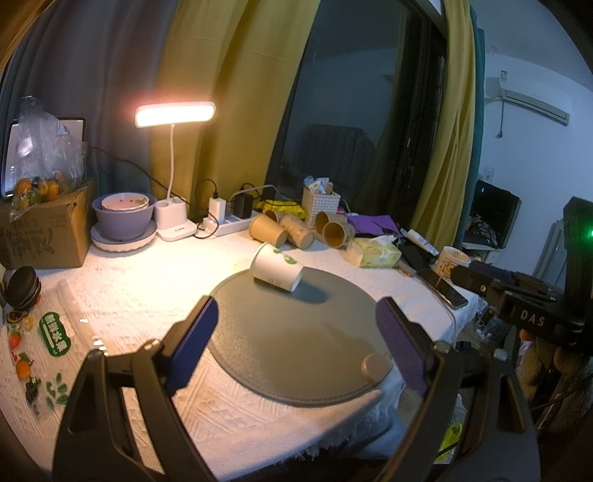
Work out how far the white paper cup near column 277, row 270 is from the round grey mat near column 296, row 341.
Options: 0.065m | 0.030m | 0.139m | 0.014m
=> 0.139m
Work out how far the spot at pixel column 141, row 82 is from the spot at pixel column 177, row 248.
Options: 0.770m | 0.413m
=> 0.413m
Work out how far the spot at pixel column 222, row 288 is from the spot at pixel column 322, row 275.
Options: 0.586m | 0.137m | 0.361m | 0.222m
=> 0.222m
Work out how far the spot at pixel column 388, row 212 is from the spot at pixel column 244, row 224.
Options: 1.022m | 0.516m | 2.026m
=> 1.022m
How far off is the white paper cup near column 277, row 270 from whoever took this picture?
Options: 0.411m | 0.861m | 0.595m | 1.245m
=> 0.411m
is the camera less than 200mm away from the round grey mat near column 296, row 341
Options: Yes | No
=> No
